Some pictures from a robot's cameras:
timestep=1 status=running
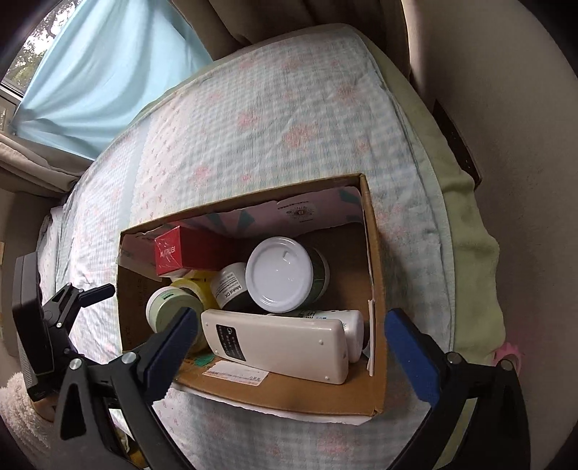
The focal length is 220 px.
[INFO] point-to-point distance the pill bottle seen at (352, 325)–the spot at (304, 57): 0.458 meters.
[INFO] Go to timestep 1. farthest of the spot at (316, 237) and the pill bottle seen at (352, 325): The spot at (316, 237).
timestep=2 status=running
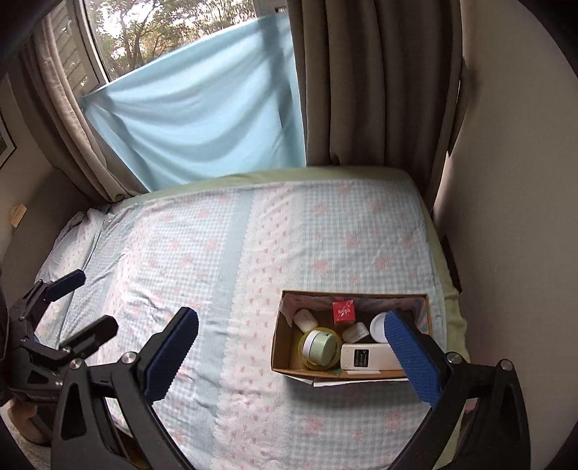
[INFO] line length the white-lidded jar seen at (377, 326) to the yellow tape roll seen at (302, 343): 0.167 meters.
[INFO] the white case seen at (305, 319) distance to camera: 0.500 meters.
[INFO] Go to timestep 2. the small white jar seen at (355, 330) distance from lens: 0.433 meters.
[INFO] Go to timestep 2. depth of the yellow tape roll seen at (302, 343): 0.449 meters.
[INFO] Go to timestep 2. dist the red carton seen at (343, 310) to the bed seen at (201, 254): 0.490 meters.
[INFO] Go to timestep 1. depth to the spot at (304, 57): 0.313 meters.
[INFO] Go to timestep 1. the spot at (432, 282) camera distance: 0.189 meters.
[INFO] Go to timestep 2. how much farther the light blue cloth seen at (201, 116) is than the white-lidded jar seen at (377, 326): 0.434 meters.
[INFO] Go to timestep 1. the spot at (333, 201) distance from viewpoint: 0.177 meters.
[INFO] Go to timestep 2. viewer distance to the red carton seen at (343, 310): 0.415 meters.
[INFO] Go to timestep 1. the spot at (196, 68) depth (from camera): 0.615 meters.
